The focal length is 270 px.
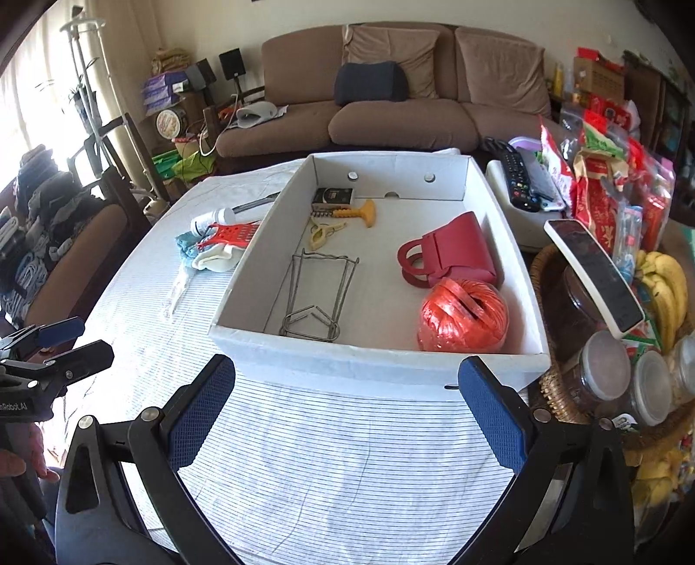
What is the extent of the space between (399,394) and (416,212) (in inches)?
13.43

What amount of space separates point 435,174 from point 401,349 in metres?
0.335

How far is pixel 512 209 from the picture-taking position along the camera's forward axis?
0.332 m

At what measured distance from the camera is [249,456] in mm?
241

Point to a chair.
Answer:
[65,257]

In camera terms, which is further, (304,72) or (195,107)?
(195,107)

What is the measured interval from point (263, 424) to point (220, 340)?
121mm

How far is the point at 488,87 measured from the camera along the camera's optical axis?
102.1cm

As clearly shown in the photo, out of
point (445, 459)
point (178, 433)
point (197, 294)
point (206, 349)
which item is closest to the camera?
point (178, 433)

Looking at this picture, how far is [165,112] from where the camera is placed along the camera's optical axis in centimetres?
129.5

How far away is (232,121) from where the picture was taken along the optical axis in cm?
117.5

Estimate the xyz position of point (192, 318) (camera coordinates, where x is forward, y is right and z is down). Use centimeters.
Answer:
(38.2, -24.7, 6.2)

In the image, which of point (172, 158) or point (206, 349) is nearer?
point (206, 349)

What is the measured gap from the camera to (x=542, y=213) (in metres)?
0.311

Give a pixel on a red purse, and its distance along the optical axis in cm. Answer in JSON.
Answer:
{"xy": [456, 252], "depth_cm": 32.1}

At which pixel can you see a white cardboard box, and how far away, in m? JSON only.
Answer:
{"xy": [374, 365], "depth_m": 0.203}

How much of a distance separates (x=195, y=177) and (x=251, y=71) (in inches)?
35.08

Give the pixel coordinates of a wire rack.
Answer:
(319,296)

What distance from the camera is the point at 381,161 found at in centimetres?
46.2

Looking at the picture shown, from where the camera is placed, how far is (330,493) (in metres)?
0.209

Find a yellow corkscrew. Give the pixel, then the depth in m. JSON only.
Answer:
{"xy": [356, 213], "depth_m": 0.485}

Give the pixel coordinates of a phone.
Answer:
(593, 274)

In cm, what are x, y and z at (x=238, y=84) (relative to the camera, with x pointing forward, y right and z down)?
(144.5, -76.6, -140.2)
